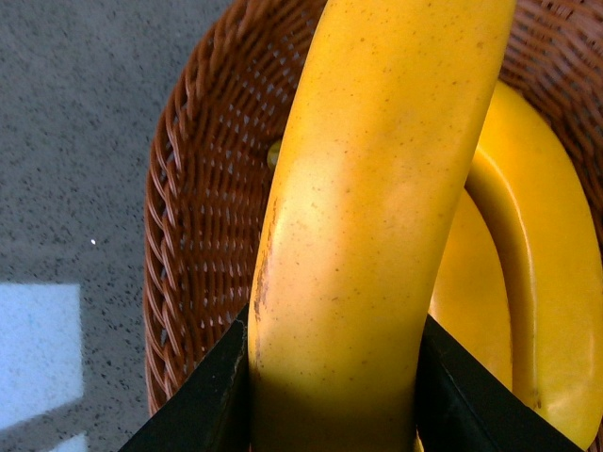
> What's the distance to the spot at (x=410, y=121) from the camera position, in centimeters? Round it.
7 cm.
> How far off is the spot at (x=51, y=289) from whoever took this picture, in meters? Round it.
0.22 m.
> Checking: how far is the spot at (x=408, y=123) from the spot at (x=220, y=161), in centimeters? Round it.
12 cm.
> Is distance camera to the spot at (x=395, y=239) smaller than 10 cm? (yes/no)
Yes.
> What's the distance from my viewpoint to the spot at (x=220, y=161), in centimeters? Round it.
18 cm.
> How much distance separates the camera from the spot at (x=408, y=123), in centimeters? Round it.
7 cm.
